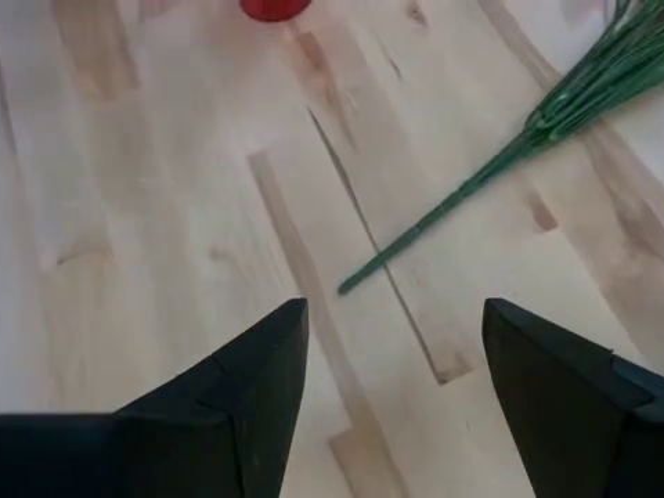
Q1. From where the camera sits, does the point at (161, 215) lie nearer than the point at (310, 439)?
A1. no

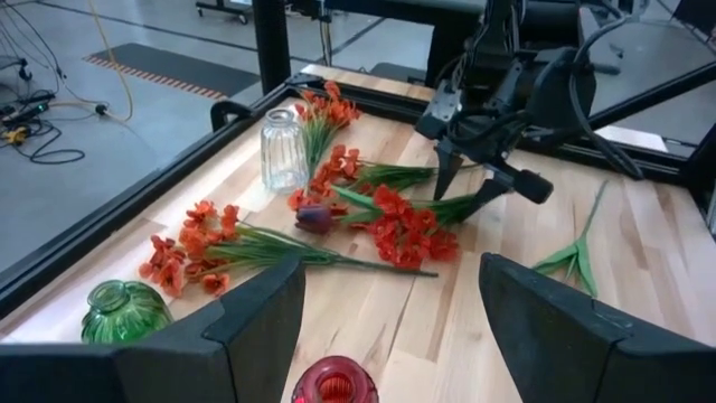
Q2. From where the camera sits, does the point at (256, 246) lie nearer than the point at (690, 211)?
A2. yes

